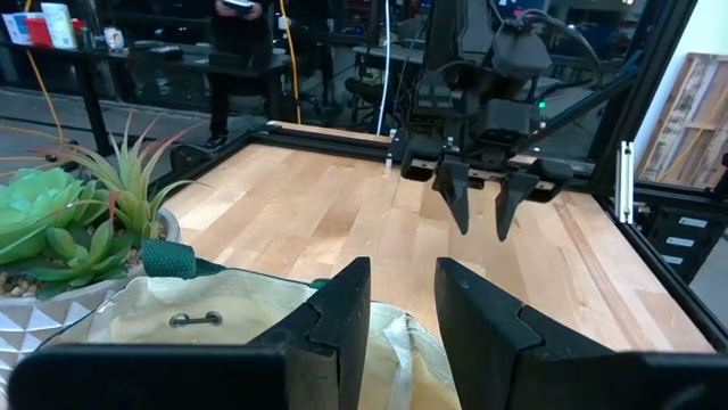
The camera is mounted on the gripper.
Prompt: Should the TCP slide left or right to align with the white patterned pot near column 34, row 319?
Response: Left

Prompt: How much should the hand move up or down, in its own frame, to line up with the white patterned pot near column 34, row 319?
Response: 7.6 cm down

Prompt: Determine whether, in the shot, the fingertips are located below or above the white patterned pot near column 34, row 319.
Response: Above

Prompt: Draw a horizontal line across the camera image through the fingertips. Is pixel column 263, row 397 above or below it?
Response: Below

